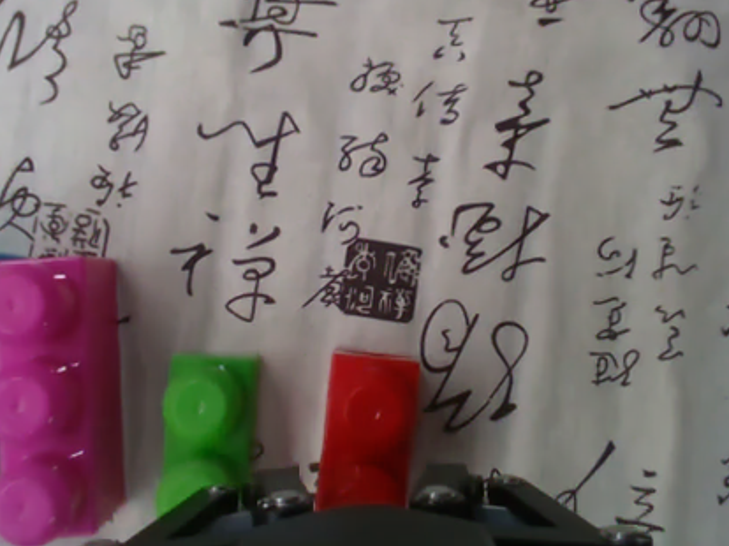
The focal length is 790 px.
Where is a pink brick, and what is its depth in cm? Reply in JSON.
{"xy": [46, 298], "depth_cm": 25.2}
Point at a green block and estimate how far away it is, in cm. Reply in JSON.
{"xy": [212, 386], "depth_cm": 27.2}
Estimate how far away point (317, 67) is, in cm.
31.6
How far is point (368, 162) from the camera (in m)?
0.316
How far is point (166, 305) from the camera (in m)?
0.309
